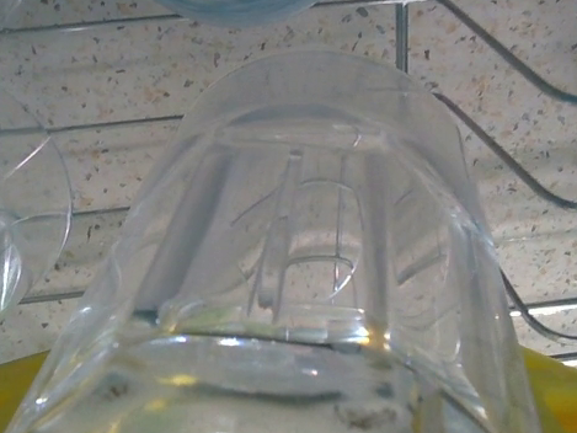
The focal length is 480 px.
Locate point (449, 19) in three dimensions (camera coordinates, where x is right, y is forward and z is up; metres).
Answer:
(0.058, 0.170, 0.071)

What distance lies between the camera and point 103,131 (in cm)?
17.3

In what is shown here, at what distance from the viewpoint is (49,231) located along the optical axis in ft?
0.613

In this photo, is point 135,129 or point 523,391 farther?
point 135,129

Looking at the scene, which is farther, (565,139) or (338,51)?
(565,139)

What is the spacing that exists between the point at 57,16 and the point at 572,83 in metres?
0.191

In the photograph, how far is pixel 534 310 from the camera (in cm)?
22.6

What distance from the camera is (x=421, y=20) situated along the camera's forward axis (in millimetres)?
170

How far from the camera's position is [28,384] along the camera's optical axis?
2.81 inches

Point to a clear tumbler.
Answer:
(294, 265)

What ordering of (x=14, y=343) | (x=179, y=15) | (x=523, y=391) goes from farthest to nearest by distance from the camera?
(x=14, y=343)
(x=179, y=15)
(x=523, y=391)

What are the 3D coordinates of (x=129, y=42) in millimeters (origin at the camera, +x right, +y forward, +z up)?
(-56, 162, 61)

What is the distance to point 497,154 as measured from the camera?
7.62 inches

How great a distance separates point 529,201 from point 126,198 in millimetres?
165

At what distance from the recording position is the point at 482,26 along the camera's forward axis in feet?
0.567

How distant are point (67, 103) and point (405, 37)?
12.5 cm

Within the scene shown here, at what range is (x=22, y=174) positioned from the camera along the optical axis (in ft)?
0.579

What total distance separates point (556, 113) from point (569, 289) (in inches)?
3.30
